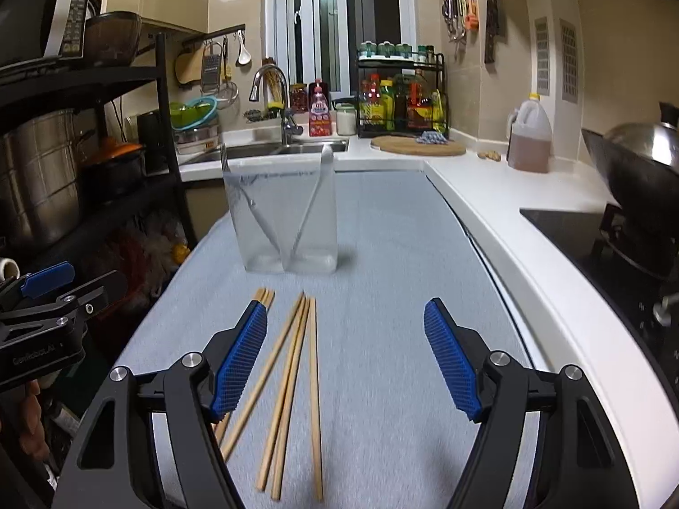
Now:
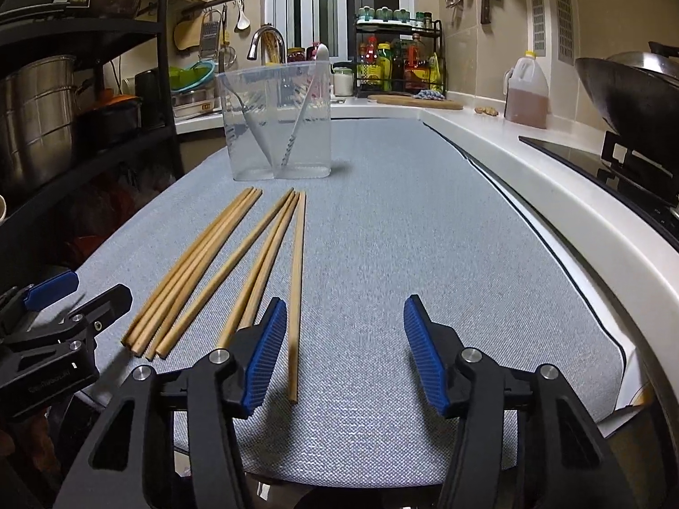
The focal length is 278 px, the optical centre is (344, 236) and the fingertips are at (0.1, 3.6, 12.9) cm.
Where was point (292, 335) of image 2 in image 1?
[315, 456]
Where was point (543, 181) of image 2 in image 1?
[532, 293]
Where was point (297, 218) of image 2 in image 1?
[309, 335]
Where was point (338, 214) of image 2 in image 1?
[345, 331]
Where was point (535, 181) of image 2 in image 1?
[525, 289]
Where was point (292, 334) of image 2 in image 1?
[317, 454]
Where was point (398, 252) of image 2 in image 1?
[399, 376]
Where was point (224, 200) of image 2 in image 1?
[239, 299]
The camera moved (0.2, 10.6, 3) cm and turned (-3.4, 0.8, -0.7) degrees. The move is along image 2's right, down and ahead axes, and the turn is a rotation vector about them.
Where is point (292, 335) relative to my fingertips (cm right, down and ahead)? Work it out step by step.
Match in image 1: (315, 456)
Lens distortion: too large to triangulate
Estimated depth ≈ 14.4 cm
Right of the camera ≈ -2.9 cm
Down from the camera ≈ 5.5 cm
Offset = (right, down, depth) − fingertips = (-2.9, 5.5, 14.4) − (0.1, 3.6, 12.9) = (-3.0, 1.9, 1.5) cm
Would the fingertips close on that exact spot? no
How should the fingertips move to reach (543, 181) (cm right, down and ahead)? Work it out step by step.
Match in image 1: (532, 293)
Lens distortion: too large to triangulate
Estimated depth ≈ 22.2 cm
Right of the camera ≈ 20.0 cm
Down from the camera ≈ -5.5 cm
Offset = (right, down, depth) − fingertips = (20.0, -5.5, 22.2) − (0.1, 3.6, 12.9) = (19.9, -9.1, 9.3) cm
Would the fingertips close on that exact spot? no
